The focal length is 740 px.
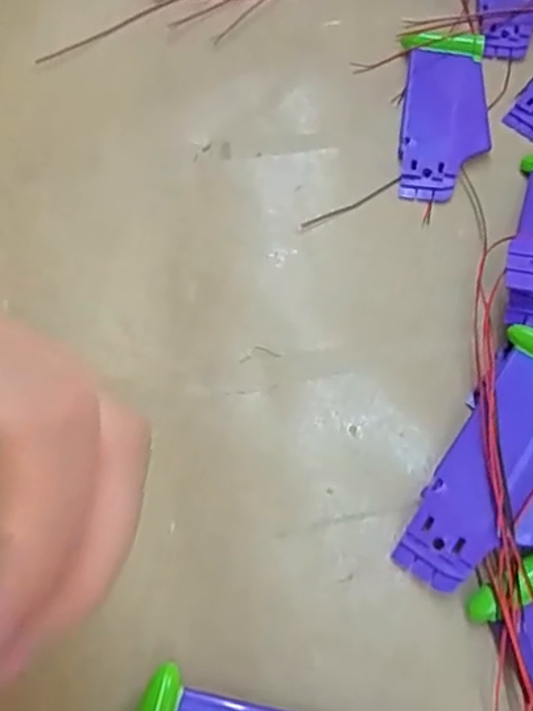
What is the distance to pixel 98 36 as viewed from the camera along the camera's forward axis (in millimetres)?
338

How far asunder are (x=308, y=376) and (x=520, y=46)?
0.636 feet

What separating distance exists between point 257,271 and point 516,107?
14.1 cm

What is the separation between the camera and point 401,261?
283mm

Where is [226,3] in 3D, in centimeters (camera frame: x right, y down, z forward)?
(-1.9, -17.1, 34.7)

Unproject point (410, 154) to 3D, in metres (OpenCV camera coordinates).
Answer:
(0.061, -0.085, 0.299)

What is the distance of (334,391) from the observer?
26.4cm

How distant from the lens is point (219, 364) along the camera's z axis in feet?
0.88

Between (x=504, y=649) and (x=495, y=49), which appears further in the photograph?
(x=495, y=49)

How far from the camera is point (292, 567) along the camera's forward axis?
243 mm

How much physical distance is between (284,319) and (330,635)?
106mm

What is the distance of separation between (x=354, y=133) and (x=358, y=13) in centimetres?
7.7

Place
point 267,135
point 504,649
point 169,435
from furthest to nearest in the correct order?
point 267,135 → point 169,435 → point 504,649

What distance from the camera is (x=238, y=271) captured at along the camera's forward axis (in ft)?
0.94

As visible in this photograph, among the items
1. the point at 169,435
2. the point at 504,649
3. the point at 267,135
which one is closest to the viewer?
the point at 504,649

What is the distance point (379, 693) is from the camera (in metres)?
0.23

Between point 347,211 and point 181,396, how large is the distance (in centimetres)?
9.8

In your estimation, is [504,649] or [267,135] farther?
[267,135]

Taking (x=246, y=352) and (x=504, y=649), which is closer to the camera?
(x=504, y=649)

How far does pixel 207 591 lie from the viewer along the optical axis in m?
0.24

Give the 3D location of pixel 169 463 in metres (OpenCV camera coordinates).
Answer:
(-0.030, 0.033, 0.252)

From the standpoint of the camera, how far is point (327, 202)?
295 mm

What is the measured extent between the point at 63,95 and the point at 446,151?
167mm
